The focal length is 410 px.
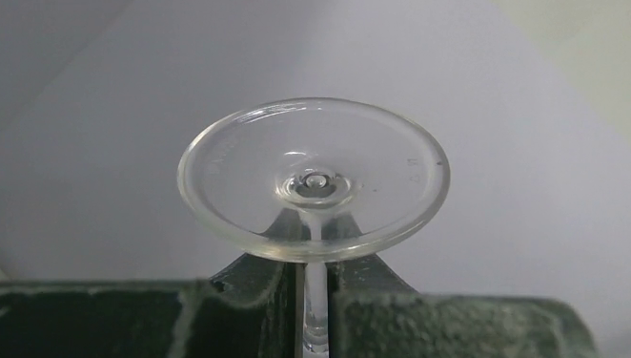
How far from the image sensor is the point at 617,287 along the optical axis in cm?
60.6

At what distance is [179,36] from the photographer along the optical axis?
2.189ft

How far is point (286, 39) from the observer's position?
0.648 meters

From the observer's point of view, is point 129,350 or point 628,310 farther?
point 628,310

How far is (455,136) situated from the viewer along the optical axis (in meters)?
0.626

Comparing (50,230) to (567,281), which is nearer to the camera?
(567,281)

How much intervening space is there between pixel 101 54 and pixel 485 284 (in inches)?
28.27

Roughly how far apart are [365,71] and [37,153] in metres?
0.560

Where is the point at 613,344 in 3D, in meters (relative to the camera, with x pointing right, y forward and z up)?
(0.459, 0.609, -0.254)

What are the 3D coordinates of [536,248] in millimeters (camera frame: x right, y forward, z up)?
(342, 618, -108)

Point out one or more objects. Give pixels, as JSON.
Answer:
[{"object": "stem", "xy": [315, 307]}]

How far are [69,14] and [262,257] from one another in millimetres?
677

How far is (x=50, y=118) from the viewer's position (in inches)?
27.56

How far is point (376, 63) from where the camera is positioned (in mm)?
635

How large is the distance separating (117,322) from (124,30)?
752 mm

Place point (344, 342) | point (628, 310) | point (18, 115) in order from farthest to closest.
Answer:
1. point (18, 115)
2. point (628, 310)
3. point (344, 342)

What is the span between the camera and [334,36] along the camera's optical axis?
2.101 feet

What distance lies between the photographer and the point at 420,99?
2.066 feet
